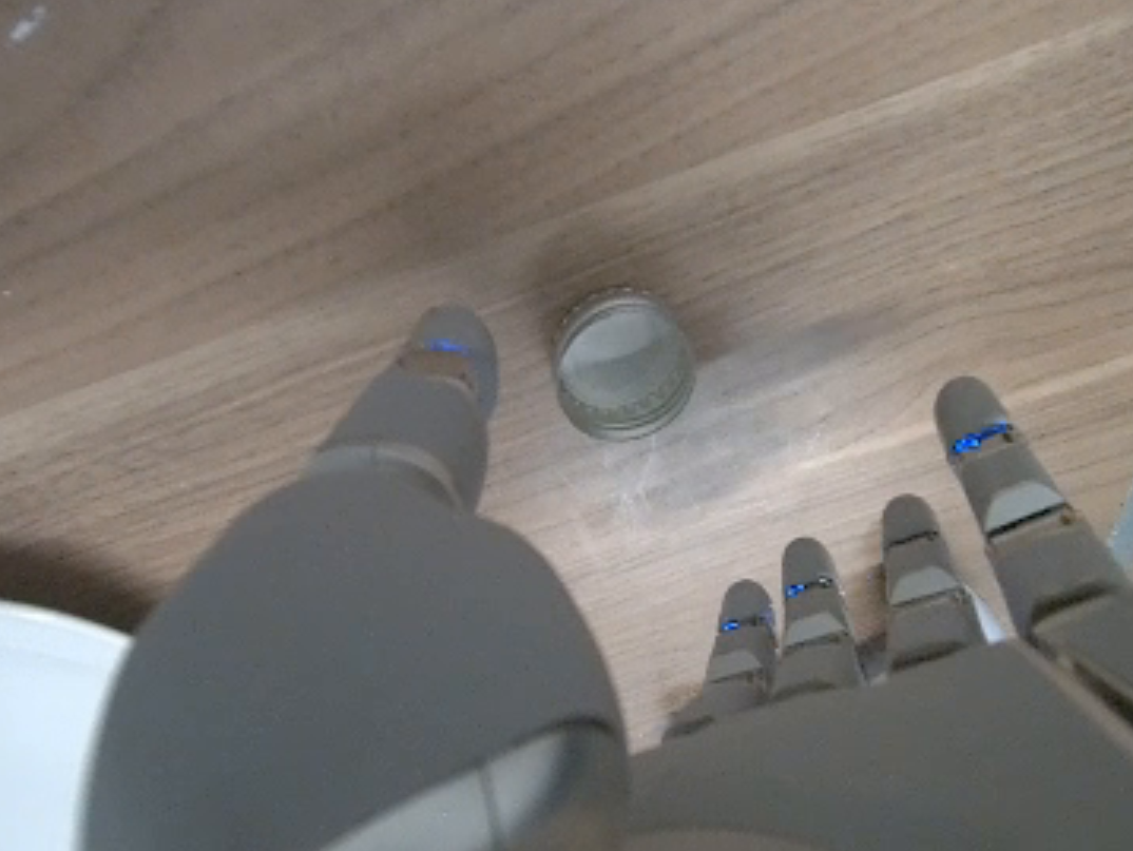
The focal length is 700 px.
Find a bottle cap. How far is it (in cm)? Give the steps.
Position in the image: (628, 365)
Opposite edges: (623, 292), (623, 438)
Size in the image = 438 - 292 = 146 px
Physical size ≈ 4.0 cm
Distance = focal length * physical size / size in the image = 700 * 4.0 / 146 = 19.2 cm
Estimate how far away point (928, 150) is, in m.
0.185
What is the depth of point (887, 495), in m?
0.278
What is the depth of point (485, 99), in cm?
15.6
